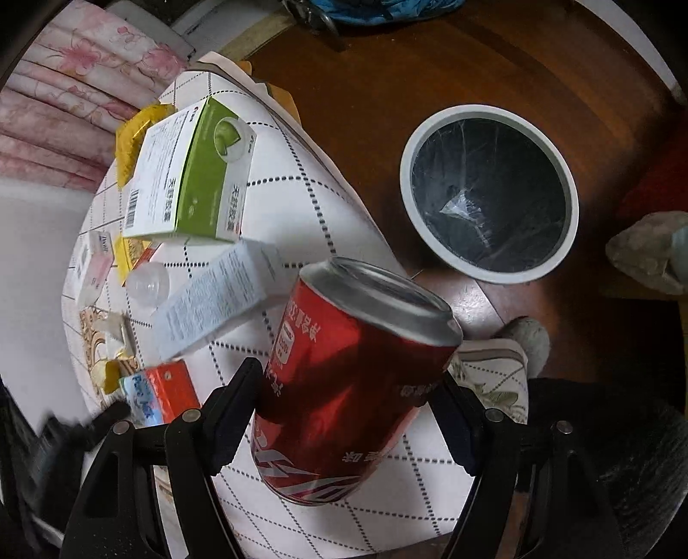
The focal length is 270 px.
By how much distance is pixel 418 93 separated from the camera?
0.54 metres

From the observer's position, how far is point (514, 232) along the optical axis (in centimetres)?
41.0

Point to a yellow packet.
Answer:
(133, 133)

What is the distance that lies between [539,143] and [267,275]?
395mm

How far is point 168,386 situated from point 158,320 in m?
0.05

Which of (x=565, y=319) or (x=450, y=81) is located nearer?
(x=565, y=319)

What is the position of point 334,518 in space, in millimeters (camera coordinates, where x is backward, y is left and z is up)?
(-142, 5, -167)

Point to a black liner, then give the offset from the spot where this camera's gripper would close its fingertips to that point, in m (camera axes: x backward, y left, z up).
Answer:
[488, 194], offset (-0.304, -0.286, 0.226)

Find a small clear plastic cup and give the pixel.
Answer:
(146,282)

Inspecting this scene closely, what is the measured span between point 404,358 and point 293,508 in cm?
17.7

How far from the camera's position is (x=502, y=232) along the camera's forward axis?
435 millimetres

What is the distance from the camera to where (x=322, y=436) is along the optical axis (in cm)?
8.0

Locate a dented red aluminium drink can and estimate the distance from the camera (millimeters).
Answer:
[348,383], 75 millimeters

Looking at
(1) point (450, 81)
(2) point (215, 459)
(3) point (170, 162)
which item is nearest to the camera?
(2) point (215, 459)

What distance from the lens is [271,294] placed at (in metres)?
0.13

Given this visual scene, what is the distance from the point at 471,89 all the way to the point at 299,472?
825 millimetres

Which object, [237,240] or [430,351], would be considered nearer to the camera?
[430,351]

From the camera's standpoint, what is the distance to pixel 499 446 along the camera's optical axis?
5.6cm

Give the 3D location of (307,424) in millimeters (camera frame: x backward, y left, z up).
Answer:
(-80, 11, -44)

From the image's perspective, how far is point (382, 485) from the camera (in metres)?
0.13

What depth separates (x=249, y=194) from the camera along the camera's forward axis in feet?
0.52
